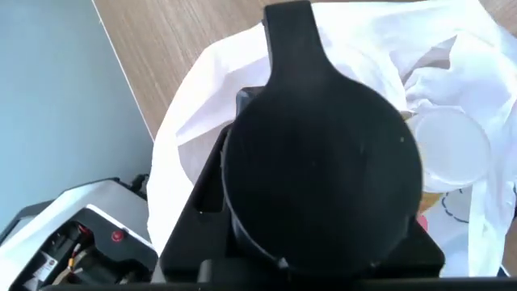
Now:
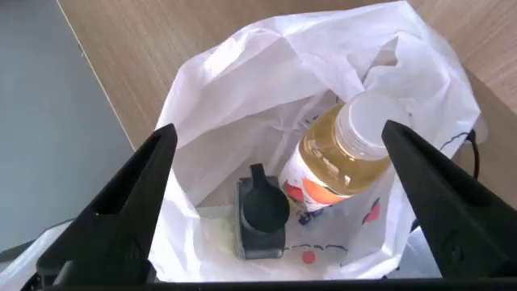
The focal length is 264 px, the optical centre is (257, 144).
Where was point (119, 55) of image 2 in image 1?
[137, 25]
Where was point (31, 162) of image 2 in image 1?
[53, 122]
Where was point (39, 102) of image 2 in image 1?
[61, 61]
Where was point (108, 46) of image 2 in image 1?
[127, 14]
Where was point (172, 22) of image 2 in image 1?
out of view
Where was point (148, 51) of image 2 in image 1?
[169, 22]
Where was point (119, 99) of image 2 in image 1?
[136, 75]
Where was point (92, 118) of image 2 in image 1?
[111, 82]
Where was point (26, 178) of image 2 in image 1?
[48, 137]
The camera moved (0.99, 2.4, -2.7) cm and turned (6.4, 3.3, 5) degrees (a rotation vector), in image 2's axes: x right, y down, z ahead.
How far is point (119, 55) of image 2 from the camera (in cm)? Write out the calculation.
In image 1: (137, 25)
Lens distortion: small
Corrected for the turn = (137, 25) rotated by (-6.4, -3.3, -5) degrees = (115, 67)
Disparity in y = 67 - 55 = 12 px
Pixels from centre = 67 - 144 = -77 px
Depth = (focal length * move down - pixels from centre * move ahead) / disparity = (264 * 2.4 - (-77) * (-2.7)) / 12 = (633.6 - 207.9) / 12 = 425.7 / 12 = 35.5 cm
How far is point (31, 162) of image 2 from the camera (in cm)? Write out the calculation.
In image 1: (53, 122)
Lens distortion: small
Corrected for the turn = (53, 122) rotated by (-6.4, -3.3, -5) degrees = (28, 171)
Disparity in y = 171 - 162 = 9 px, too small to triangulate
Estimated depth ≈ 93.2 cm
